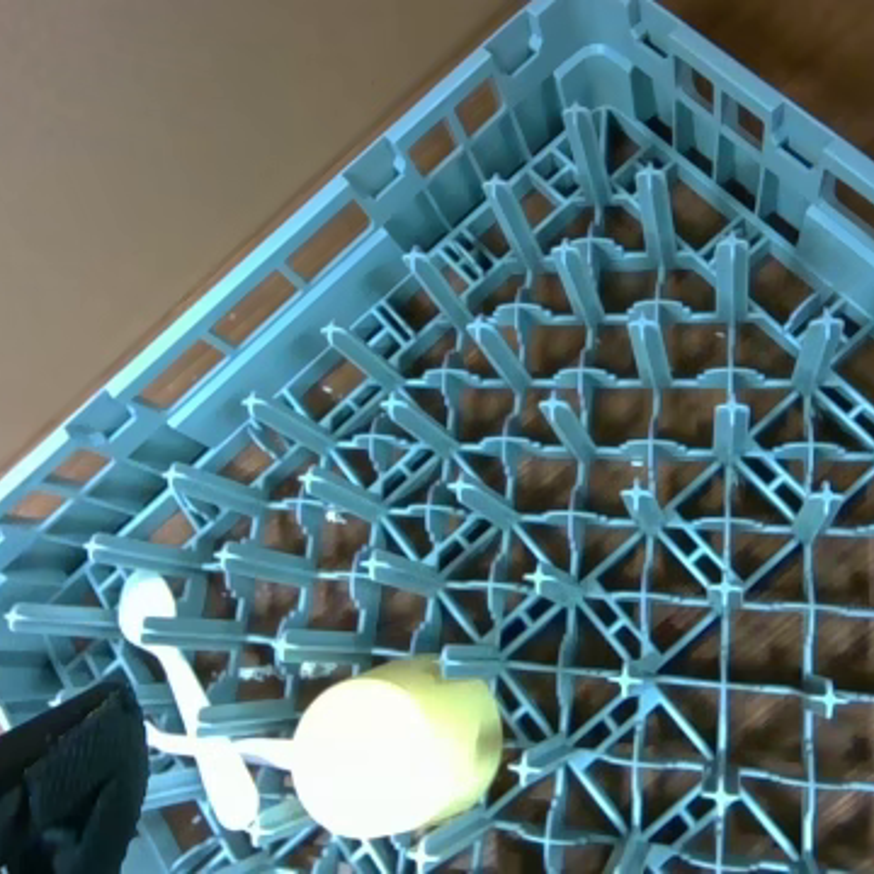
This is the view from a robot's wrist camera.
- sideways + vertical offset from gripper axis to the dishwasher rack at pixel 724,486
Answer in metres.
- 0.097 m right; 0.109 m down
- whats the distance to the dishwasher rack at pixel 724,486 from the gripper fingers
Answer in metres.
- ~0.302 m
